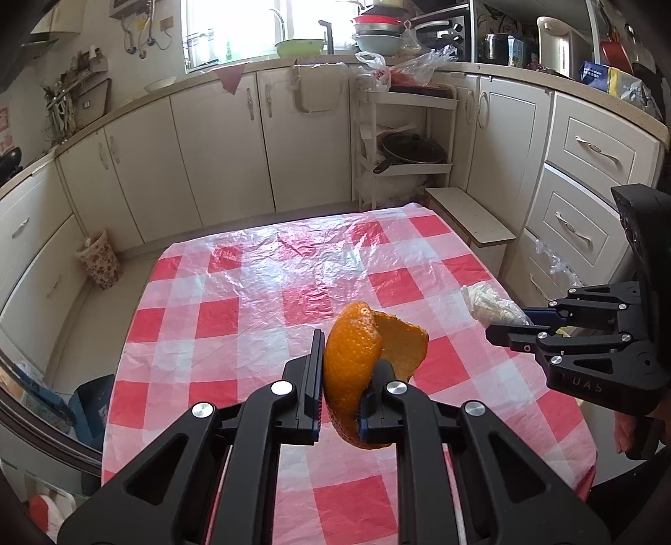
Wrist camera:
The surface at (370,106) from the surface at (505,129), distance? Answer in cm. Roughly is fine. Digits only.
46
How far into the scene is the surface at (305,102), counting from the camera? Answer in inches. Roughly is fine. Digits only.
30
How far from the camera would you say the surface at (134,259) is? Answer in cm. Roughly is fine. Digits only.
110
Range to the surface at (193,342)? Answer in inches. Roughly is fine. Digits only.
10
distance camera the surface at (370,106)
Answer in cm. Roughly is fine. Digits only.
74
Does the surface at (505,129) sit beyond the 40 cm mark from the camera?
Yep
